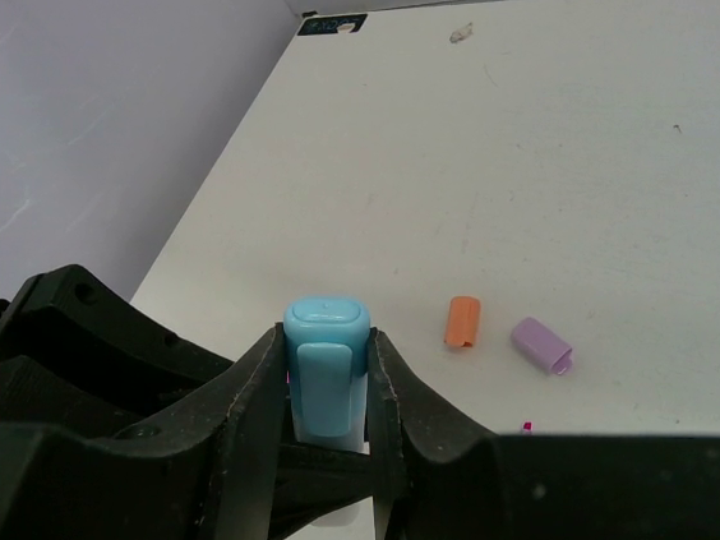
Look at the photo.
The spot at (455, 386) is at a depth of 15 inches.
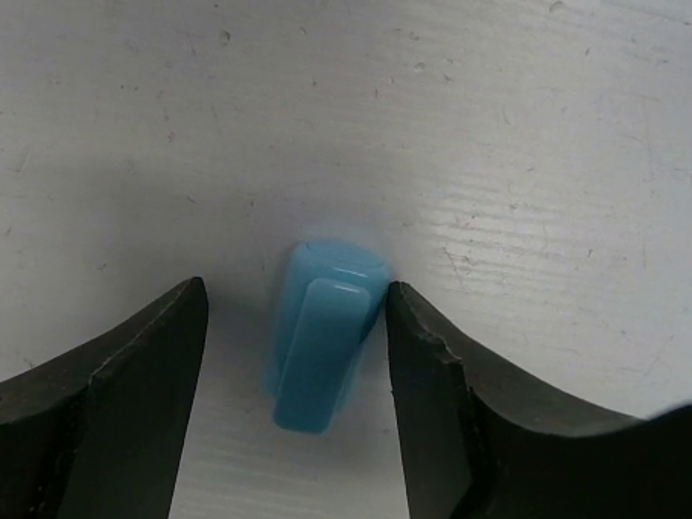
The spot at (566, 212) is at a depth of 6 inches.
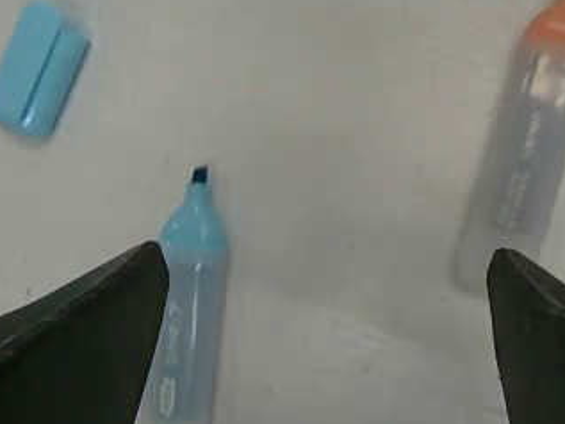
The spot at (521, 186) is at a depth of 8 inches.
